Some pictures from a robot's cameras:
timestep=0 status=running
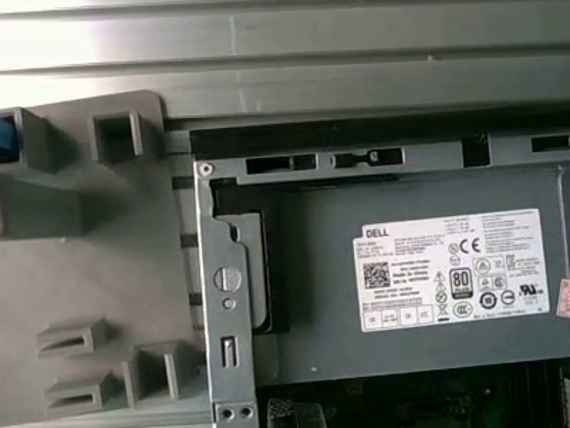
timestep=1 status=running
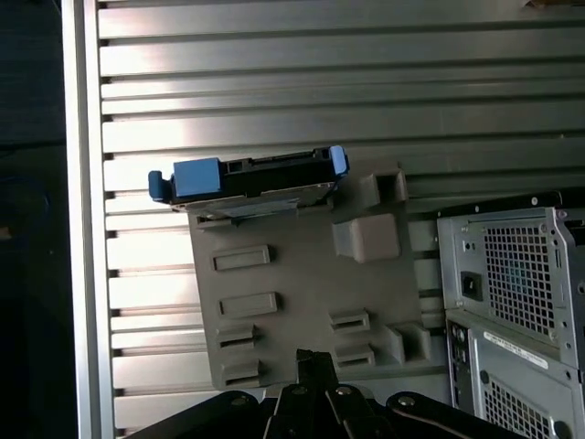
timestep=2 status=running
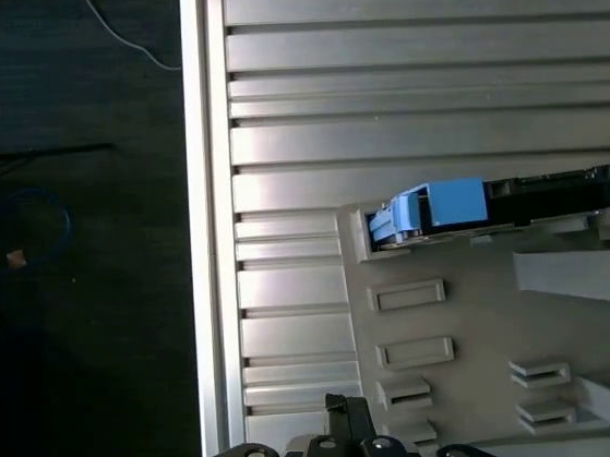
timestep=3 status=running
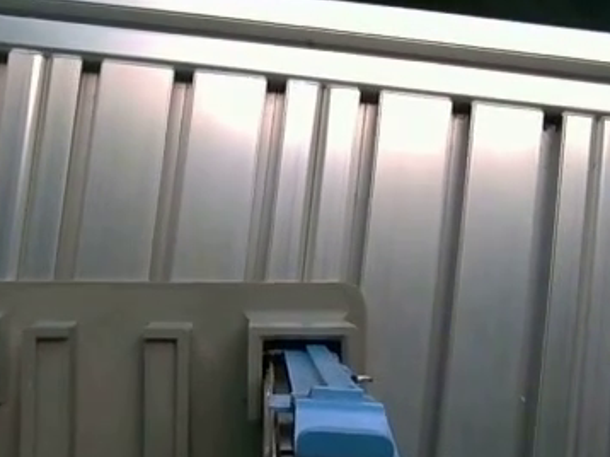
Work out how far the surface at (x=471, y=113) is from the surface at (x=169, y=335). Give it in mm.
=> 156 mm
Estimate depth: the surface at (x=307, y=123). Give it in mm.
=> 285 mm
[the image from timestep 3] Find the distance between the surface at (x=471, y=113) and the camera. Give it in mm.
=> 291 mm
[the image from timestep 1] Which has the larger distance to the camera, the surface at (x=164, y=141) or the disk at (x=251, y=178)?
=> the surface at (x=164, y=141)
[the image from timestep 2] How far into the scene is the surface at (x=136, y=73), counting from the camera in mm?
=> 1200 mm
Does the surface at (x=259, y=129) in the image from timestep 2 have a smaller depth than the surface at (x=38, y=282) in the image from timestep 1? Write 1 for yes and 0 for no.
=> 1
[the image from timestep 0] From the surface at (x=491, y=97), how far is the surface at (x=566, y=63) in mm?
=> 59 mm
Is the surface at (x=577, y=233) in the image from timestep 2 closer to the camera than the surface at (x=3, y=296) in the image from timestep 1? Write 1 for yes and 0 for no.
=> 1
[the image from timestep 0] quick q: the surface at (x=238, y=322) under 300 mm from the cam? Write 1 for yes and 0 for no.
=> 1
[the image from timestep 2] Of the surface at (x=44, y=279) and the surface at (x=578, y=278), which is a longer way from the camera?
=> the surface at (x=44, y=279)
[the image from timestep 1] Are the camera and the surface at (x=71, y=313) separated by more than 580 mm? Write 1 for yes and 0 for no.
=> 1
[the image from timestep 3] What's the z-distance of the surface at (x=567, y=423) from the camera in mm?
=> 287 mm
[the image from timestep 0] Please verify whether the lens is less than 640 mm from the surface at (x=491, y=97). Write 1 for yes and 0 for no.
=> 1
